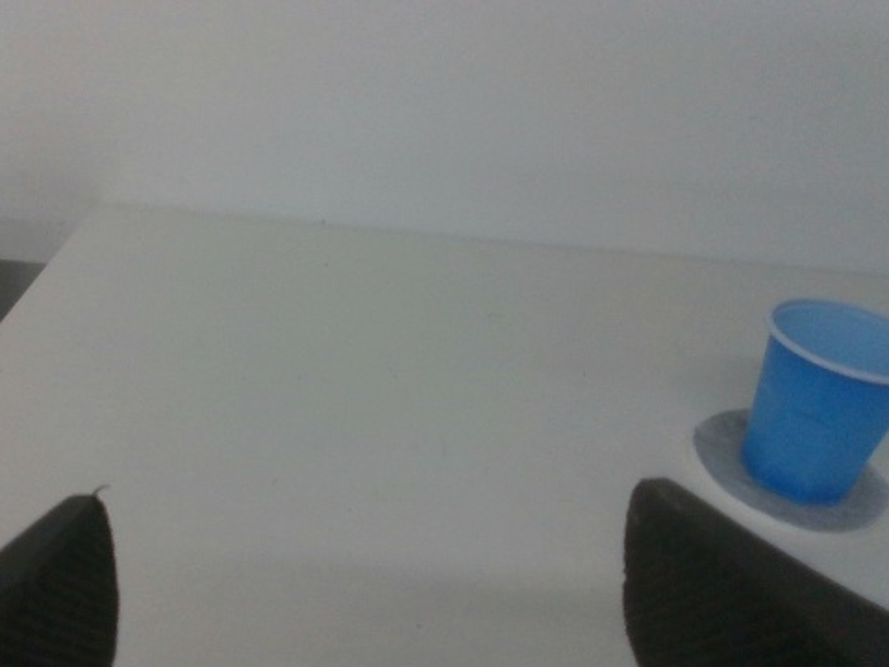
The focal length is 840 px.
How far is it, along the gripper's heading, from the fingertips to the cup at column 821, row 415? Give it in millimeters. 218 millimeters
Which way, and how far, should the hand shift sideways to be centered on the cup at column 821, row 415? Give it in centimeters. 20.0 centimeters right
